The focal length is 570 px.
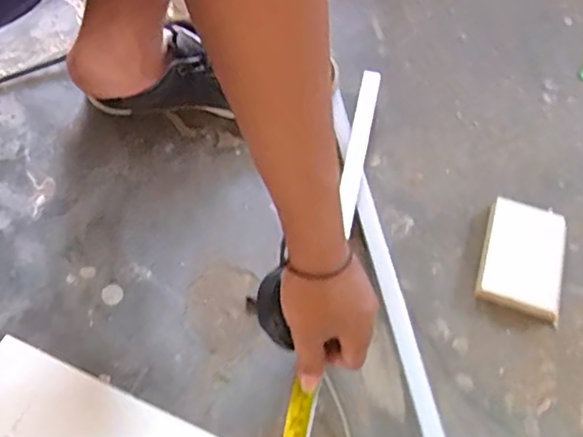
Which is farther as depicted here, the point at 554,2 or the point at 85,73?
the point at 554,2

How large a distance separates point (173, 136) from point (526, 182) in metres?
0.369

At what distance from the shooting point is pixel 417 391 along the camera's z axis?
484mm

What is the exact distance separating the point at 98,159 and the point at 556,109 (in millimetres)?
502

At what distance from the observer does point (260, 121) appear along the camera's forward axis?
1.120ft

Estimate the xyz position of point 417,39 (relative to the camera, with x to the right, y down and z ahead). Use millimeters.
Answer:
(148, -214, 686)

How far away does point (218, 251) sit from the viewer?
548 mm

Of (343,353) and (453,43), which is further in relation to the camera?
(453,43)

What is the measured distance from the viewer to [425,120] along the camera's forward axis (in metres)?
0.625

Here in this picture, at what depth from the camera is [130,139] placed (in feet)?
1.946

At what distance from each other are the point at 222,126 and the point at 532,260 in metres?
0.334

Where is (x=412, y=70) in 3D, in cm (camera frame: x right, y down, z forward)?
(13.5, -16.9, 65.5)

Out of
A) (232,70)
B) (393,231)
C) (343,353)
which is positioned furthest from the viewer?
(393,231)

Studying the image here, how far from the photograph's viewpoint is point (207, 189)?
574 millimetres

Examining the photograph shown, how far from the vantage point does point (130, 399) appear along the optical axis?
45.9cm

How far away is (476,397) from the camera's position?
504mm

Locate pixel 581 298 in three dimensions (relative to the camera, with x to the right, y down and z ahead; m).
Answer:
(0.263, 0.072, 0.543)

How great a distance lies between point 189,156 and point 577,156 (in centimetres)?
40.8

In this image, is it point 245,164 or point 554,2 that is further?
point 554,2

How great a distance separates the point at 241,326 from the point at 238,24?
295mm

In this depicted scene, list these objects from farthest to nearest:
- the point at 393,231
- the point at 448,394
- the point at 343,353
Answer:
the point at 393,231 > the point at 448,394 > the point at 343,353

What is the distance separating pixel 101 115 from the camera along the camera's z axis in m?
0.603

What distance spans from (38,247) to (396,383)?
35.5 centimetres
